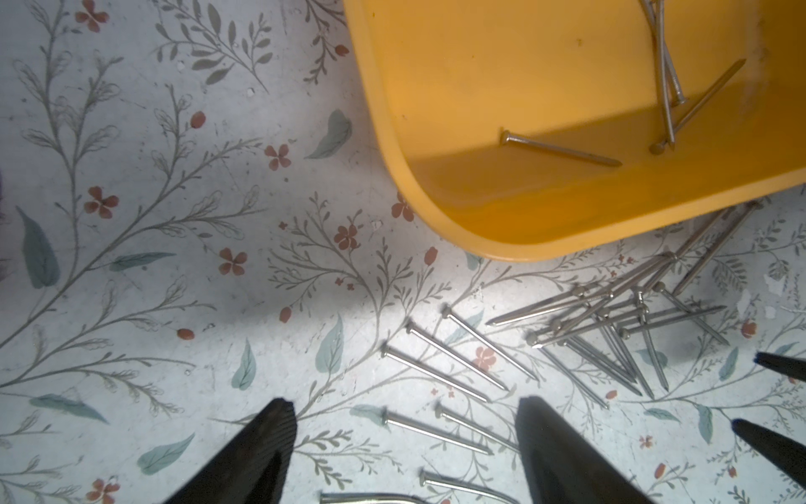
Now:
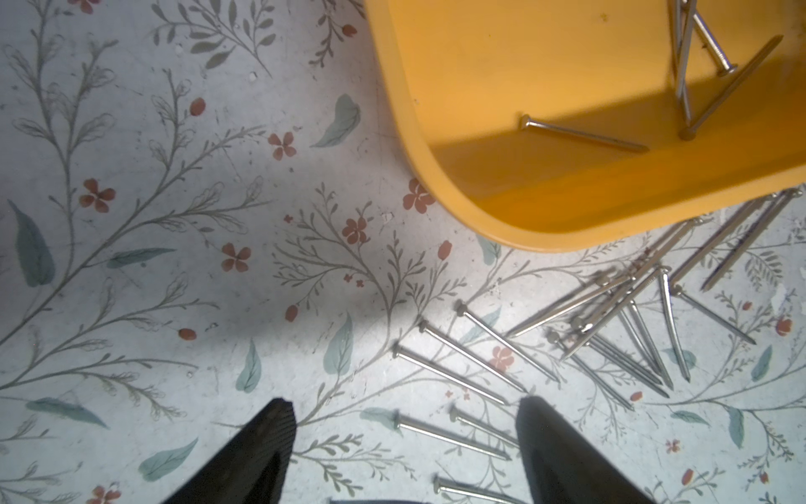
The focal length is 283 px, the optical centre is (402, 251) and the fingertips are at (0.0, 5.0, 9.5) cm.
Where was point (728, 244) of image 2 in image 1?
[697, 252]
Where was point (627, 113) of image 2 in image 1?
[602, 130]
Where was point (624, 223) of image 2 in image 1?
[598, 232]
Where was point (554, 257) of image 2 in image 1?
[533, 264]
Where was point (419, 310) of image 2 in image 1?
[406, 312]
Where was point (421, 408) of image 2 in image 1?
[408, 404]
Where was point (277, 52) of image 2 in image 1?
[274, 69]
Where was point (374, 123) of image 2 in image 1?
[365, 137]
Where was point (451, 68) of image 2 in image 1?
[436, 86]
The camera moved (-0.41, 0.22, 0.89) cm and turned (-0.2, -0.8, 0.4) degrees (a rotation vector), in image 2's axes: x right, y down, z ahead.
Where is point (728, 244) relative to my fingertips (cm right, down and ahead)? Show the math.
Match in image 1: (697, 252)
Lens distortion: small
With the camera's turn undone = (697, 252) rotated by (0.2, 0.8, -0.4) degrees = (705, 249)
Shift in x = 705 - 728 = -23 px
Pixels from centre = 705 - 402 = 303 px
Depth = (focal length * move right - pixels from centre * move ahead) / shift = (283 * (-0.41) - 303 * 0.89) / (-23) = (-116.03 - 269.67) / (-23) = -385.7 / (-23) = 16.8 cm
Right of the camera = (x - centre x) * depth / focal length = (728 - 402) * 16.8 / 283 = 19.4 cm
Down from the camera = (y - centre y) * depth / focal length = (244 - 251) * 16.8 / 283 = -0.4 cm
From the fingertips = (right, down, depth) - fingertips = (19.4, -0.4, 16.8) - (0.0, 5.0, 9.5) = (19.4, -5.4, 7.3) cm
Is that point where the fingertips would close? no
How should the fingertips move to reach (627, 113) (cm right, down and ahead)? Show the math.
Match in image 1: (602, 130)
Lens distortion: small
With the camera's turn undone = (602, 130) rotated by (0.2, 0.8, -0.4) degrees = (607, 126)
Shift in x = 607 - 627 = -20 px
Pixels from centre = 607 - 402 = 205 px
Depth = (focal length * move right - pixels from centre * move ahead) / shift = (283 * (-0.41) - 205 * 0.89) / (-20) = (-116.03 - 182.45) / (-20) = -298.48 / (-20) = 14.9 cm
Right of the camera ≈ 11.9 cm
Down from the camera ≈ -6.9 cm
From the fingertips = (right, down, depth) - fingertips = (11.9, -6.9, 14.9) - (0.0, 5.0, 9.5) = (11.9, -11.9, 5.4) cm
Is that point where the fingertips would close? no
